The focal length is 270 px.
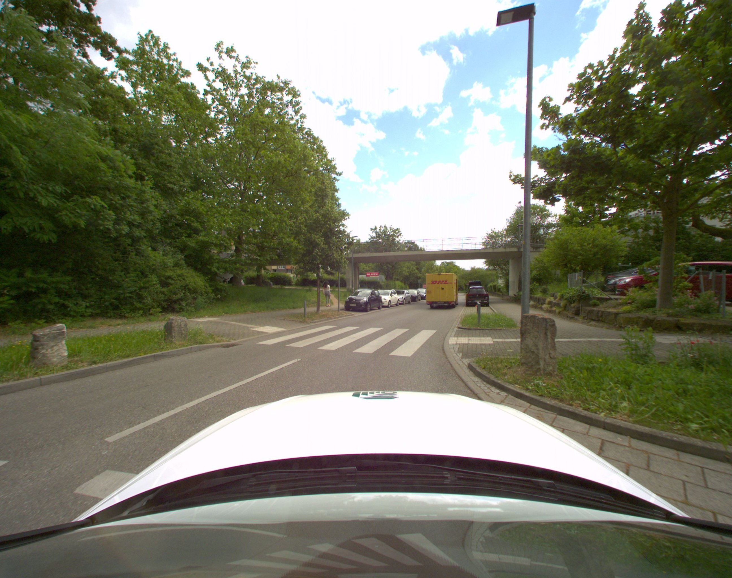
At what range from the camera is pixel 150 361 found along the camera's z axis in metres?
5.66

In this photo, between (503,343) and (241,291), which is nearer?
(503,343)

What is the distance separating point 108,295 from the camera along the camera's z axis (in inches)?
383

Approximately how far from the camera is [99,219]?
8565 millimetres

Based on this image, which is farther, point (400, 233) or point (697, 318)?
point (400, 233)

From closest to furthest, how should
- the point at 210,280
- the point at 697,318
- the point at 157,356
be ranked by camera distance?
the point at 157,356
the point at 697,318
the point at 210,280

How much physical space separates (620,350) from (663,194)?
538 centimetres

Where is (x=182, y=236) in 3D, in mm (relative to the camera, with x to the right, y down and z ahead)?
(-8534, -2261, 12421)

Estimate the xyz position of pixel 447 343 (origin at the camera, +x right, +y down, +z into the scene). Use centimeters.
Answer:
(198, 143, 711)

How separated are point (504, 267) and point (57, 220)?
40680 millimetres

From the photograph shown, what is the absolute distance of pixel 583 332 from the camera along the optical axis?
7.62 meters

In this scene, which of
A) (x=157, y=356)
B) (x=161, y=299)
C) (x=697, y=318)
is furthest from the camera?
(x=161, y=299)

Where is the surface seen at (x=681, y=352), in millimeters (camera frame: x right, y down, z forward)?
(4572, 941, 4032)

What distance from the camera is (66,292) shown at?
351 inches

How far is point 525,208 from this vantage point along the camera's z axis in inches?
186

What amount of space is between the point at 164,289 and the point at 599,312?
16.3 metres

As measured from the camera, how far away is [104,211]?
8.41m

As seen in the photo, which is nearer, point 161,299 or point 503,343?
point 503,343

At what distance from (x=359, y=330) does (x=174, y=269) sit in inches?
349

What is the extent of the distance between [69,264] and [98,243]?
1.19 metres

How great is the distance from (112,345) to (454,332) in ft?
28.2

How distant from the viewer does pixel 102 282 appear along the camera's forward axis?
10.1m

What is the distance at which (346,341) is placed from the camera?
7723 mm
